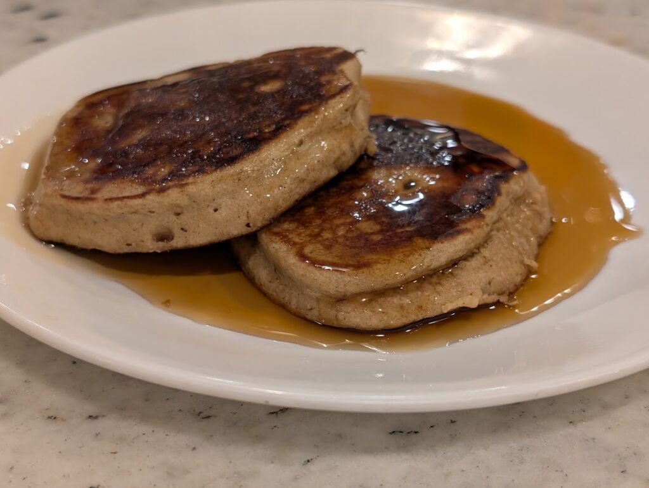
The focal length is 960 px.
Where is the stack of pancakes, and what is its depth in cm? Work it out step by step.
Pixel: (296, 191)
Endpoints: (51, 144), (546, 234)
Size in pixels = √((546 - 51)² + (234 - 144)²) = 503 px
Real size ≈ 14.3 cm
Depth = focal length × real size / size in pixels = 960 × 14.3 / 503 = 27.3 cm
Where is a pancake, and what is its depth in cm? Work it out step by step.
Pixel: (201, 151)
Endpoints: (30, 208), (367, 97)
Size in pixels = √((367 - 30)² + (208 - 97)²) = 355 px
Real size ≈ 10.1 cm
Depth = focal length × real size / size in pixels = 960 × 10.1 / 355 = 27.3 cm
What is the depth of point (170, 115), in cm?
28.7
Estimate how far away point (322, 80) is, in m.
0.288
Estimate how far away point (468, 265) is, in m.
0.268
